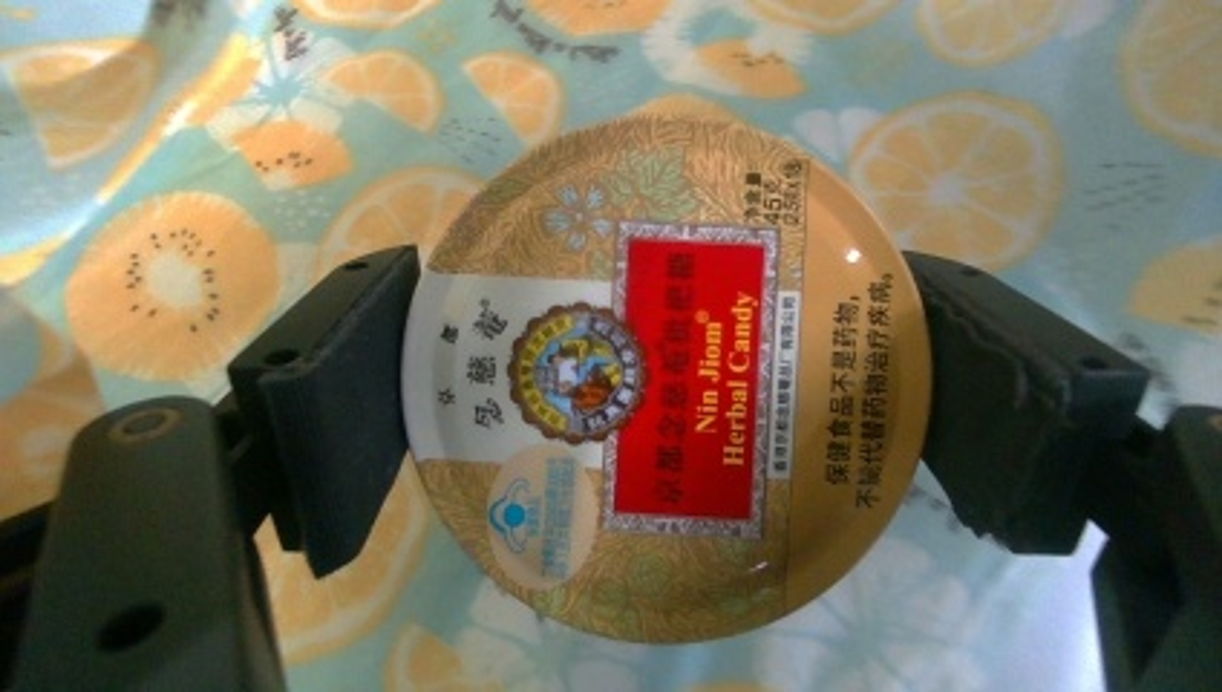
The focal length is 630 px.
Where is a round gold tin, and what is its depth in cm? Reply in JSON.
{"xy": [664, 376], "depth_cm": 7.3}
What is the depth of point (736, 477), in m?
0.07
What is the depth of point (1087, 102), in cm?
14.0
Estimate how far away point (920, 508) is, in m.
0.13
